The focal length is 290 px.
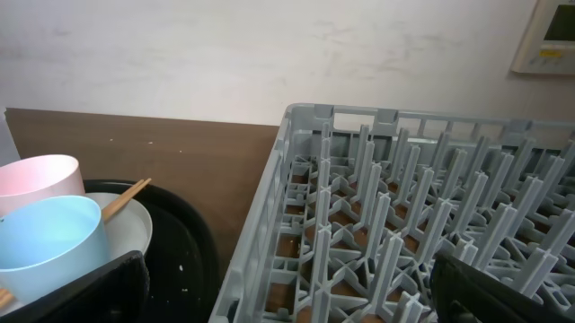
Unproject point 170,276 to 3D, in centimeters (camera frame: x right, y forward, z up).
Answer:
(-11.4, 28.7, -11.5)

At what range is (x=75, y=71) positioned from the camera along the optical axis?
2.072 ft

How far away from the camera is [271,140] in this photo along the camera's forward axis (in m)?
0.57

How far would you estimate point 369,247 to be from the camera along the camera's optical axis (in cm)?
29.3

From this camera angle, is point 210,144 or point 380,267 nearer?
point 380,267

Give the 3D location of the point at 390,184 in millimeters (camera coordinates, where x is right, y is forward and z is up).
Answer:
(156, 432, -35)

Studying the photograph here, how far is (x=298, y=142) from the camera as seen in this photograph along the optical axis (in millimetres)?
472

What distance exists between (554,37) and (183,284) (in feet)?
2.21

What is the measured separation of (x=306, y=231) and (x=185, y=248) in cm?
13.5

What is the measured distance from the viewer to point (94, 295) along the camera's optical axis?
0.231ft

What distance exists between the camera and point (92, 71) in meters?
0.63

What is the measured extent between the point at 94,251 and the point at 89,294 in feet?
0.60

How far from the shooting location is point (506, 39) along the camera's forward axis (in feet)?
1.66

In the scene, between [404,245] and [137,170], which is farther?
[137,170]

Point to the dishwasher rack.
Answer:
(404, 215)

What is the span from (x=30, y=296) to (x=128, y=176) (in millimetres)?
268

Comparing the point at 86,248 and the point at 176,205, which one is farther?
the point at 176,205

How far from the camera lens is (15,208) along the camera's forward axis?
0.25 m
